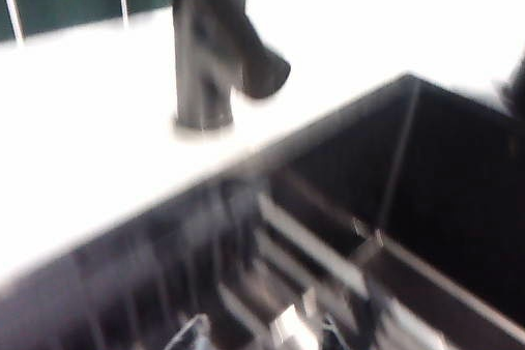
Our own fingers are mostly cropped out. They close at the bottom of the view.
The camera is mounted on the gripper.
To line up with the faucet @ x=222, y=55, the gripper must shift left.
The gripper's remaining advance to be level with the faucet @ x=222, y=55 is 0.21 m.
